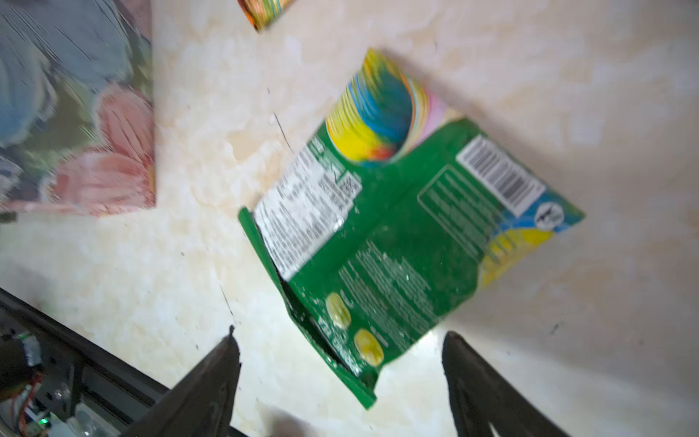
[request] What's the sideways correction so the jaws line up with the green packet at x=401, y=211 in centimetres? Round it. Format: JSON Use signs: + is left.
[reply] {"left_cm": -3}
[request] What depth would a depth sensor at the camera report for the green packet at x=401, y=211 in centimetres? Round it. Format: JSON
[reply] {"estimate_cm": 13}
[request] In the wrist image, what vertical offset does the green packet at x=401, y=211 have from the end effector's pointing axis in centimetres? Round it. Format: JSON Count down as positive.
[reply] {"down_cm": -3}
